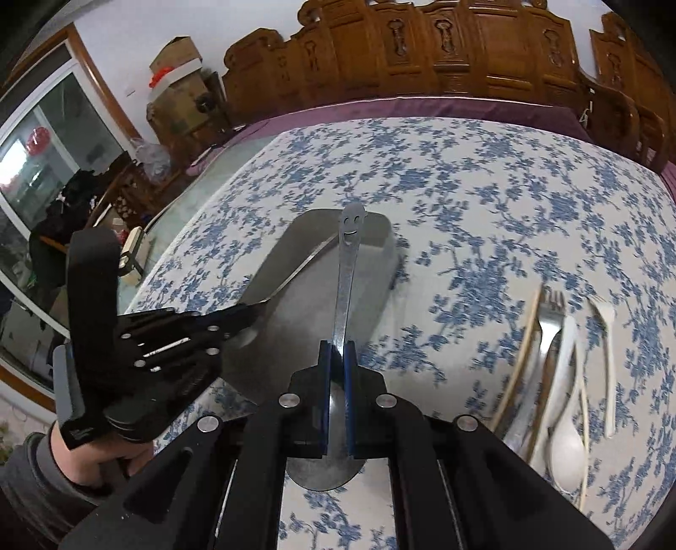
please estimate depth for the point at (501, 261)
[A] 15 centimeters
[B] 24 centimeters
B
The point at (516, 425) is less than 30 centimeters from camera, true?
[A] No
[B] Yes
B
I'd like the distance from the camera to the point at (272, 406).
[A] 4 centimeters
[B] 2 centimeters
[C] 1 centimeter
[D] 8 centimeters
D
the depth at the point at (539, 405)?
[A] 15 centimeters
[B] 26 centimeters
A
Estimate, in the real 3D scene, the distance from the point at (272, 406) to the point at (516, 425).
[A] 32 centimeters
[B] 54 centimeters
[C] 19 centimeters
[D] 91 centimeters
C
How much larger is the depth of the point at (134, 192) than that of the point at (234, 444)?
[A] 113 centimeters
[B] 54 centimeters
A
How far does the point at (325, 189) sit from the point at (501, 261)?
[A] 16 centimeters
[B] 53 centimeters
[C] 95 centimeters
[D] 29 centimeters
D
Find the real distance, not the image one, between the point at (539, 405) and the point at (234, 444).
[A] 11 centimeters
[B] 15 centimeters
[C] 31 centimeters
[D] 22 centimeters
D
